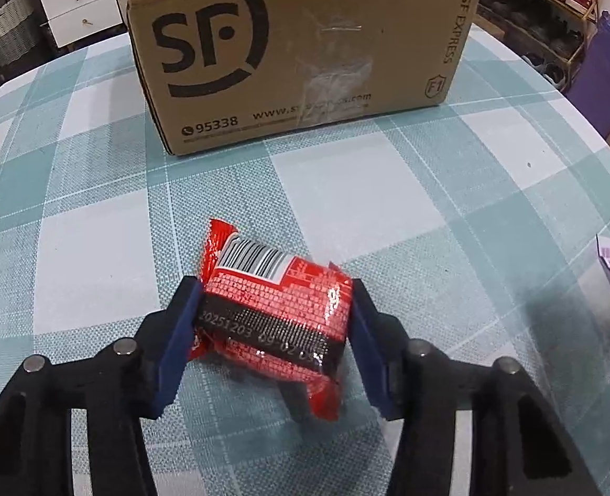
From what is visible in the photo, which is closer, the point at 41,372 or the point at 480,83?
the point at 41,372

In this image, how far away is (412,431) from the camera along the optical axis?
5.8 centimetres

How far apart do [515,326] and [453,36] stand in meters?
0.21

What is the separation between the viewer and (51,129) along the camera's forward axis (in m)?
0.23

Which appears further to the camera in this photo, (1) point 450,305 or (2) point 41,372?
(1) point 450,305

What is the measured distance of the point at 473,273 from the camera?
0.18 metres

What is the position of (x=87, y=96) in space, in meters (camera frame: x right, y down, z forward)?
(-0.232, -0.156, 0.258)

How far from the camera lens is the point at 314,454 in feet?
0.45

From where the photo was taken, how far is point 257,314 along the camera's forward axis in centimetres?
10.9

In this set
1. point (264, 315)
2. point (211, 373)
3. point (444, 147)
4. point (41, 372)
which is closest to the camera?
point (41, 372)

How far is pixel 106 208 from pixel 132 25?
12.7 cm

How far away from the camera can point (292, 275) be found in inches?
4.62

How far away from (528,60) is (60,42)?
271.5cm

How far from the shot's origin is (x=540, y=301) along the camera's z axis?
17.5 cm

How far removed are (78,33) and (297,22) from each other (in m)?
1.97

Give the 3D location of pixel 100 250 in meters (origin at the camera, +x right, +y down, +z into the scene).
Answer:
(-0.131, 0.006, 0.178)

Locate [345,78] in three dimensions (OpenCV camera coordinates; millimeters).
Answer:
(30, -115, 199)

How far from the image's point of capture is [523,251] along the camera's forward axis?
0.636 feet

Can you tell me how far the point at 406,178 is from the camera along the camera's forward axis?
0.22 m

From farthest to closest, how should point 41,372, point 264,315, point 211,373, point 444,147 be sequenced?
point 444,147 → point 211,373 → point 264,315 → point 41,372

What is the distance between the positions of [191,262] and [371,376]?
0.13m

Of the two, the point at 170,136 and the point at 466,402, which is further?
the point at 170,136

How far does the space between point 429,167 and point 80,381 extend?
9.48 inches
